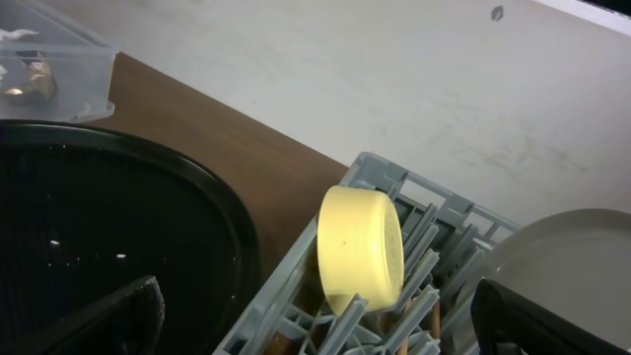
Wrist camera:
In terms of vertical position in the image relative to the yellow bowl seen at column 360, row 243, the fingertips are further down.
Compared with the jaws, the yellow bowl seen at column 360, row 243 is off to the right.
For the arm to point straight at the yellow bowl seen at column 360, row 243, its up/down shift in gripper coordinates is 3.0 inches down.
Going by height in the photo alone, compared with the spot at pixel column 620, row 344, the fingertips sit higher.
